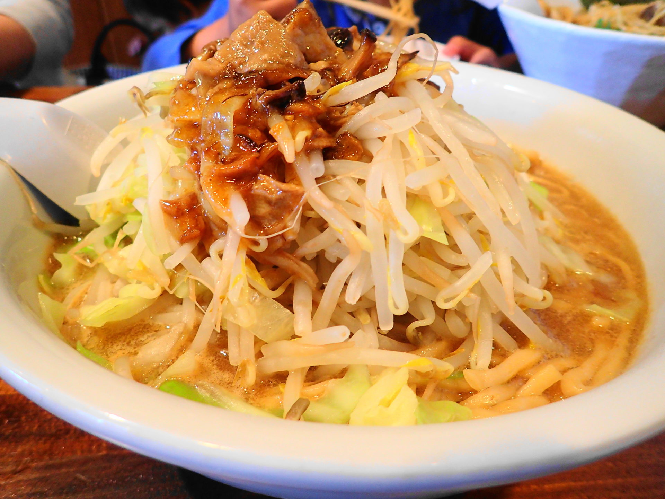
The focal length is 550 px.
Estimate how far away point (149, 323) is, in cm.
21.5
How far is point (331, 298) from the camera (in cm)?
19.5
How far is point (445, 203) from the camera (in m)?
0.19
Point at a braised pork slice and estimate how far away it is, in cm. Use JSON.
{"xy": [261, 48], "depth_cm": 20.1}
